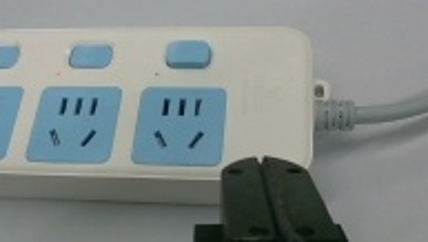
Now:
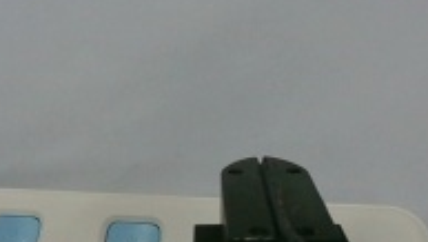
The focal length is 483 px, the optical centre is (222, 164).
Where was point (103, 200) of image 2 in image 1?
[68, 34]
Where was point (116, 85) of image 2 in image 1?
out of view
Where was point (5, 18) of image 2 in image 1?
out of view
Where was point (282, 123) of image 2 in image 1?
[213, 3]
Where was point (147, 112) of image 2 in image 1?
out of view
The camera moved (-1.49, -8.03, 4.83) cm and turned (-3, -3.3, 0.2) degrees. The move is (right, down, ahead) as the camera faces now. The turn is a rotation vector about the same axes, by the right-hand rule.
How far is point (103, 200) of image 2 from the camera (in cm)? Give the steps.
Match in image 1: (68, 34)
Lens distortion: small
Corrected for the turn = (68, 34) rotated by (3, 3.3, -0.2) degrees = (96, 9)
Disparity in y = 9 - 200 = -191 px
Pixels from centre = 9 - 164 = -155 px
Depth = (focal length * move down - pixels from centre * move ahead) / disparity = (483 * (-8.03) - (-155) * 4.83) / (-191) = (-3878.49 - (-748.65)) / (-191) = -3129.84 / (-191) = 16.4 cm
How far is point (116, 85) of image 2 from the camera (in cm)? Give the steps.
Match in image 1: out of view, so can't triangulate
Depth ≈ 21.6 cm
